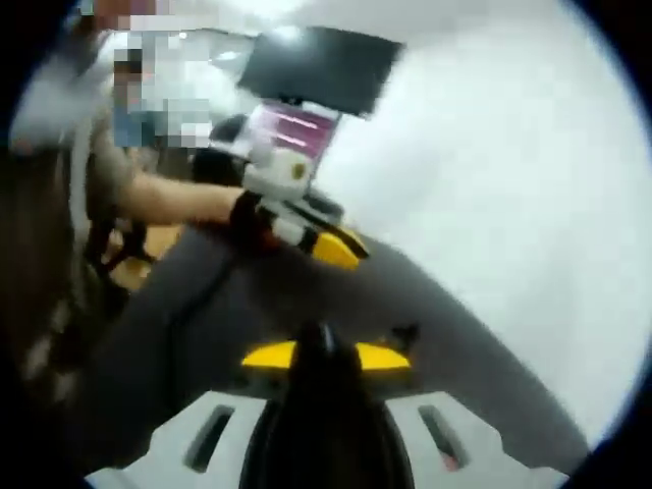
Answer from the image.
Need depth of the bare forearm seen at x=178, y=199 from the camera. A rough figure will do. Answer in a sentence.
Answer: The bare forearm seen at x=178, y=199 lies at roughly 0.26 m from the camera.
Need depth of pixel x=361, y=193 from the camera. A rough figure will do. Answer in a sentence.
Answer: Pixel x=361, y=193 lies at roughly 1.36 m from the camera.
Need depth of pixel x=302, y=209 from the camera. A rough figure will do. Answer in a sentence.
Answer: Pixel x=302, y=209 lies at roughly 0.29 m from the camera.
Need depth of pixel x=269, y=223 from the camera. A rough figure will do. Answer in a sentence.
Answer: Pixel x=269, y=223 lies at roughly 0.24 m from the camera.
Need depth of pixel x=362, y=179 from the camera. A rough figure will do. Answer in a sentence.
Answer: Pixel x=362, y=179 lies at roughly 1.38 m from the camera.
Need depth of pixel x=469, y=269 from the camera. A rough figure will do. Answer in a sentence.
Answer: Pixel x=469, y=269 lies at roughly 0.56 m from the camera.
